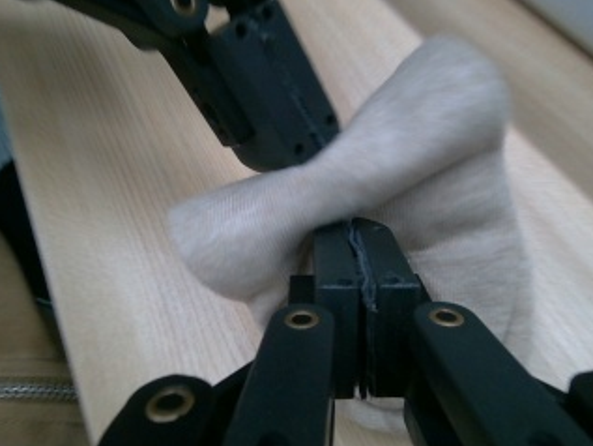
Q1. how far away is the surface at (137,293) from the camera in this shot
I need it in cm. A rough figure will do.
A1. ~14 centimeters.

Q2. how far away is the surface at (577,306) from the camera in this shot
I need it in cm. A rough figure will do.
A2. ~12 centimeters.

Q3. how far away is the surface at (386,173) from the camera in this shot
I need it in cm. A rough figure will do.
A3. ~8 centimeters.

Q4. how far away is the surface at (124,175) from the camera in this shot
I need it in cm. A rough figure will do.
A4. ~16 centimeters.

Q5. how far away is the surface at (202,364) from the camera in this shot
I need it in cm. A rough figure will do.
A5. ~13 centimeters.

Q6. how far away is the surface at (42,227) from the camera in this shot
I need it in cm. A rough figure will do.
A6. ~16 centimeters.

